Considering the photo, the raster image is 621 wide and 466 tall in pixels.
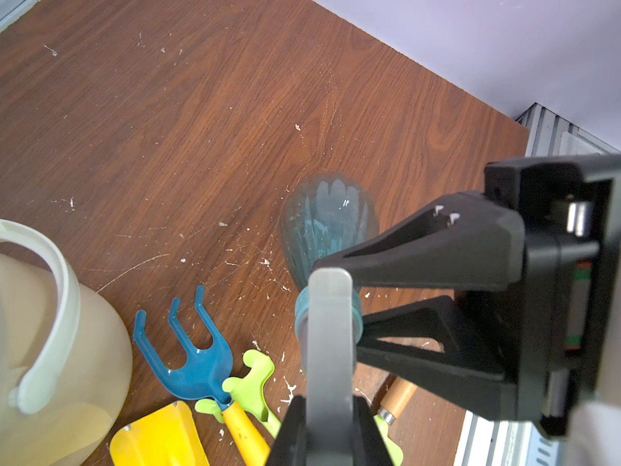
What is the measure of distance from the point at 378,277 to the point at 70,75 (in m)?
0.457

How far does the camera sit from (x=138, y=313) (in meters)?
0.276

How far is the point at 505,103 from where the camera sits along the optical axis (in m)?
0.479

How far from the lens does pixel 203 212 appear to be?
1.048ft

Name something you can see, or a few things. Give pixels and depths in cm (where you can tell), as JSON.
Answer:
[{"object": "blue rake", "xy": [195, 359], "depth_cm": 25.5}, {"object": "teal translucent spray bottle", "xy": [328, 226]}]

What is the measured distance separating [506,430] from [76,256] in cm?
52.2

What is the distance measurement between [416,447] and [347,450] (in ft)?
0.934

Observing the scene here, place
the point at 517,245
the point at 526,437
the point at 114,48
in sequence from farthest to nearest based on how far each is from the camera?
the point at 114,48, the point at 526,437, the point at 517,245

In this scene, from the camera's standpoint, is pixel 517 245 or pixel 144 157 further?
pixel 144 157

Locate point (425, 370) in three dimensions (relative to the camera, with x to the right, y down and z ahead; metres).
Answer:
(0.047, 0.052, 0.100)

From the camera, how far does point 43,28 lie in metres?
0.370

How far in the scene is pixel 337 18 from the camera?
456 mm

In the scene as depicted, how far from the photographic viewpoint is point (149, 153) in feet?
1.097

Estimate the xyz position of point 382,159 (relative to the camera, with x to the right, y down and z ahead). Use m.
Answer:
(0.107, -0.098, 0.381)

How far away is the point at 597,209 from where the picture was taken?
0.073 meters

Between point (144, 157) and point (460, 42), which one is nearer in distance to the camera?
point (144, 157)

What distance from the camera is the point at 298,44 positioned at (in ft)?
1.390

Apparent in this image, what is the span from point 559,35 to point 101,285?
2.205 feet
